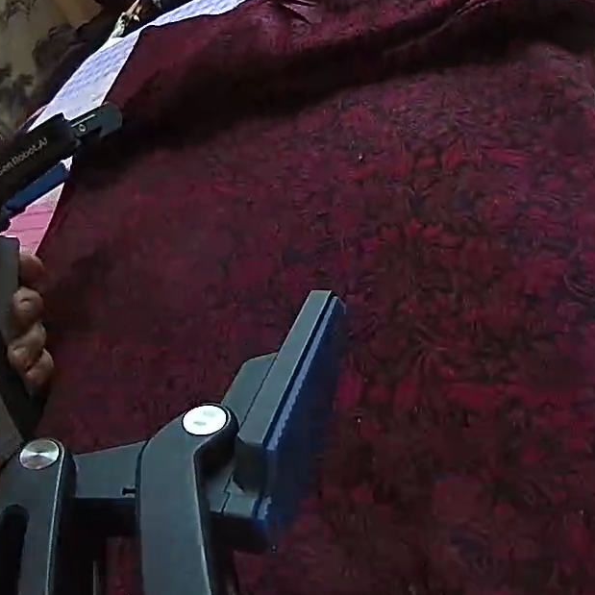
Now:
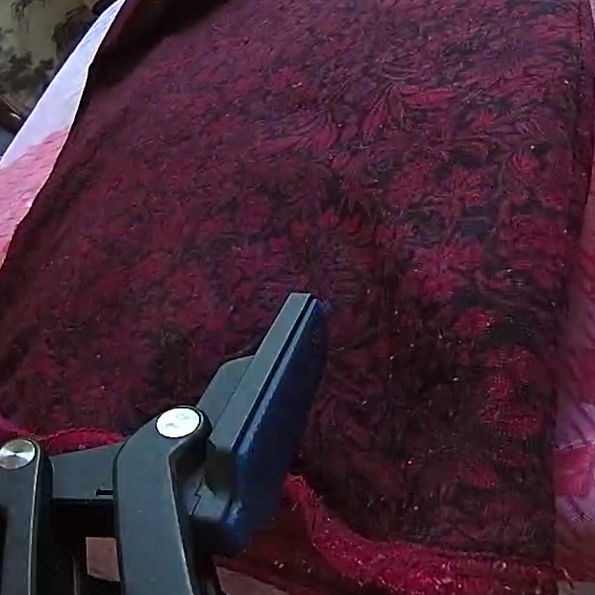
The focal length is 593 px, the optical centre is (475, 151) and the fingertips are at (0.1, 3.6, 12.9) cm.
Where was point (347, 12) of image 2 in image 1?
[367, 216]
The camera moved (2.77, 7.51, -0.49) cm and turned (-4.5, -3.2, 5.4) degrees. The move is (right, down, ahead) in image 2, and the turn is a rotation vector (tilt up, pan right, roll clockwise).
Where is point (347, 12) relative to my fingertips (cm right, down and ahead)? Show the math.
In image 1: (367, 216)
Lens distortion: small
Corrected for the turn = (367, 216) rotated by (4.5, 3.2, -5.4) degrees = (406, 177)
Shift in y = 177 - 12 = 165 px
Pixels from centre = 177 - 151 = 26 px
Depth = (focal length * move down - pixels from centre * move ahead) / shift = (593 * 7.51 - 26 * (-0.49)) / 165 = (4453.43 - (-12.74)) / 165 = 4466.17 / 165 = 27.1 cm
Right of the camera ≈ -6.0 cm
Down from the camera ≈ -6.5 cm
From the fingertips = (right, down, depth) - fingertips = (-6.0, -6.5, 27.1) - (0.1, 3.6, 12.9) = (-6.1, -10.1, 14.2) cm
If I closed now, would that point be between the fingertips? no
